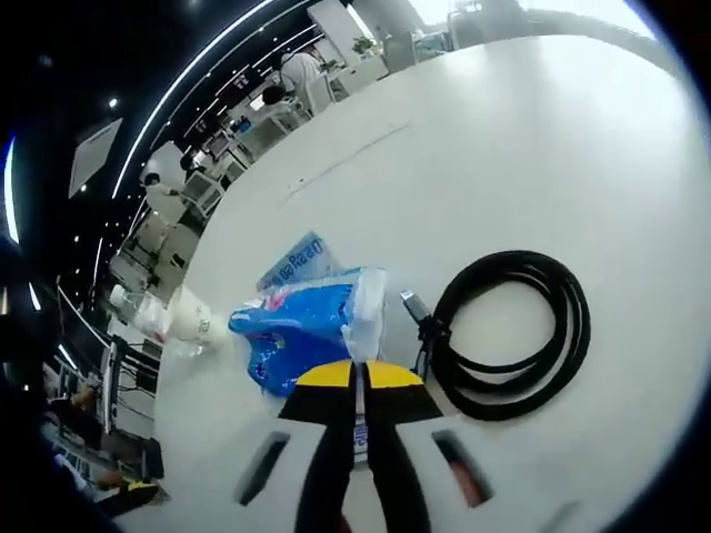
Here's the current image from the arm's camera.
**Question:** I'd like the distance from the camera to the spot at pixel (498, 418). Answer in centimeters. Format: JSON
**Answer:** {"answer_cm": 10.4}

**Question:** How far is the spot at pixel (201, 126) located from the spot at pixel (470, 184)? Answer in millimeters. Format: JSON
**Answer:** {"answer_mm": 3749}

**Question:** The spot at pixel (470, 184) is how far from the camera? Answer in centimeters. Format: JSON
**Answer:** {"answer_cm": 22.3}

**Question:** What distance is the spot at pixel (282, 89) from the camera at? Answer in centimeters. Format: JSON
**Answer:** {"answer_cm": 172.8}

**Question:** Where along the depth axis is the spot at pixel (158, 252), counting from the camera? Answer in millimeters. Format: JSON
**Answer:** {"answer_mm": 3523}

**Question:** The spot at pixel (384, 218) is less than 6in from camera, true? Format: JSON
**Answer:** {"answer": false}

